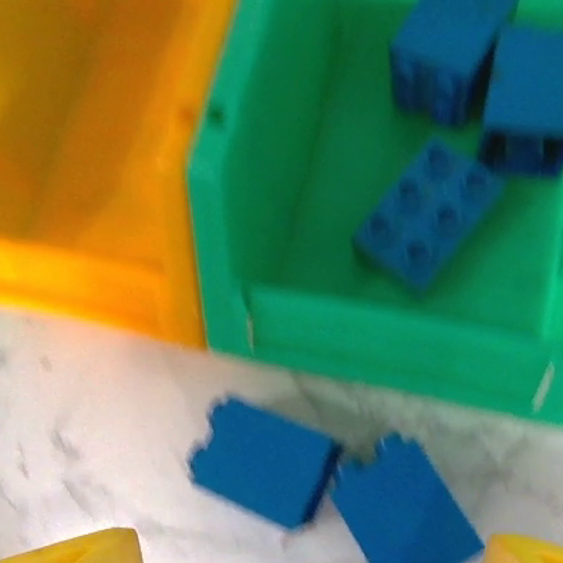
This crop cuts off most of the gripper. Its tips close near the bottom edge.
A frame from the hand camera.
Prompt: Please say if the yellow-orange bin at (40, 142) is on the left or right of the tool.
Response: Left

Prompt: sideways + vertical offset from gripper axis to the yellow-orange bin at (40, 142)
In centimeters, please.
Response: Left by 12.1 cm / up by 5.1 cm

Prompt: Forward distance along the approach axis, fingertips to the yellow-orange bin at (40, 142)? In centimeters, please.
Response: 18.8 cm

